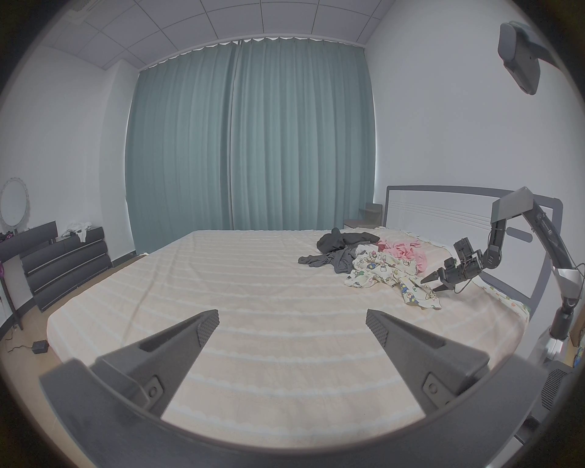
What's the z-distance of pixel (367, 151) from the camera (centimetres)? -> 164.7 centimetres
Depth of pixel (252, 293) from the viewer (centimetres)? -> 54.1 centimetres
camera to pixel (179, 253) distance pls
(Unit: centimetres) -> 88.9 centimetres
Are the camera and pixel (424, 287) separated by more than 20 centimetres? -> Yes
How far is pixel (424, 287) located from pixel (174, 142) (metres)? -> 2.531 metres
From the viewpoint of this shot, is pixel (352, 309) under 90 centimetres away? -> Yes
